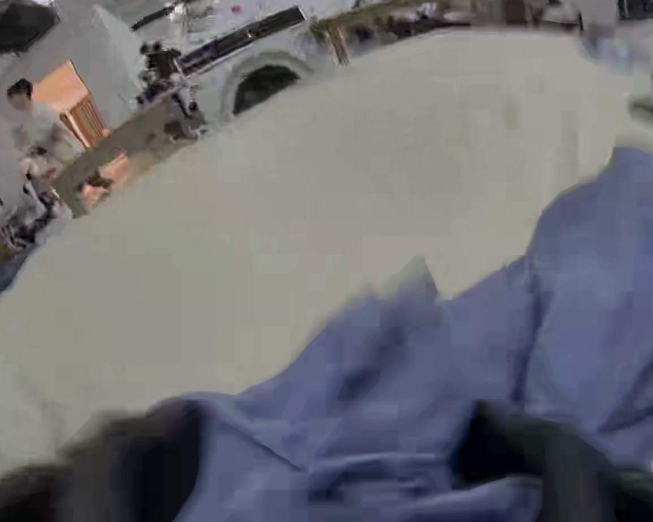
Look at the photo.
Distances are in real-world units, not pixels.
Q: Give an estimate of the distance between the point at (x=86, y=20) and the point at (x=116, y=74). A rough figure will do.
A: 1.3 meters
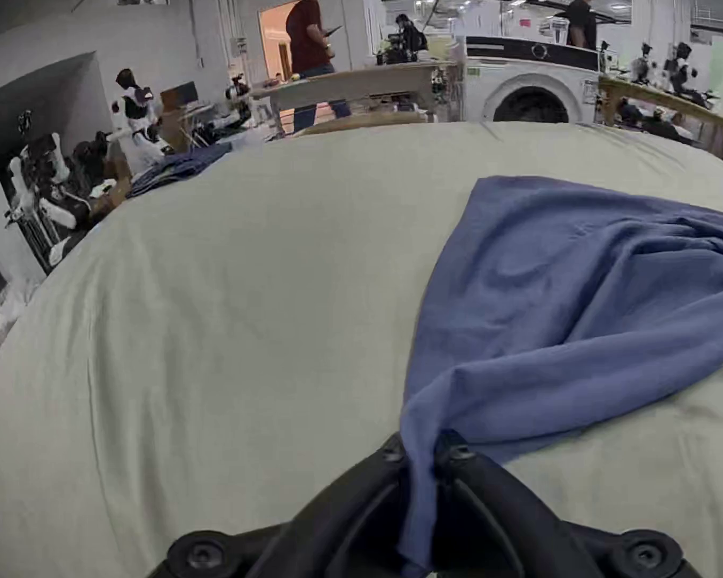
Q: Give an estimate of the distance between the point at (x=442, y=118) and the point at (x=287, y=297). A rough figure will do.
A: 1.3 meters
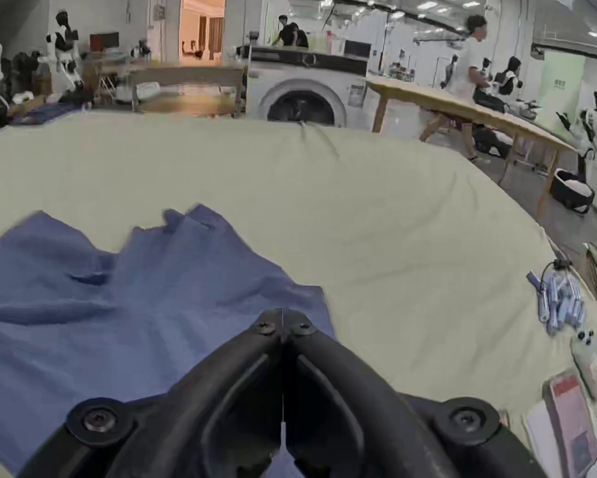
Q: Give an estimate of the distance between the point at (x=451, y=144) and the point at (x=375, y=213). A rough figure will do.
A: 3.8 meters
